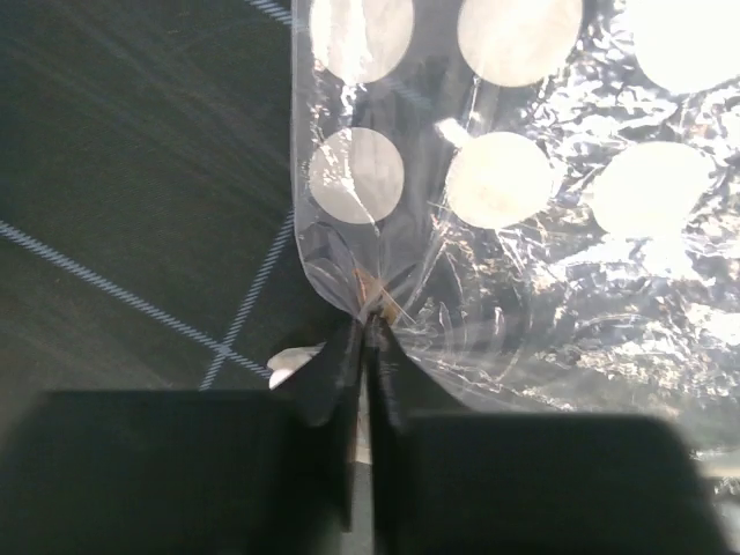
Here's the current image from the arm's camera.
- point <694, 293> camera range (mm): 138
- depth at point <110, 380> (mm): 165
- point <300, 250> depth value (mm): 146
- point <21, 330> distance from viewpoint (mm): 162
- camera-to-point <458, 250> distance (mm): 139
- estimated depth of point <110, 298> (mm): 156
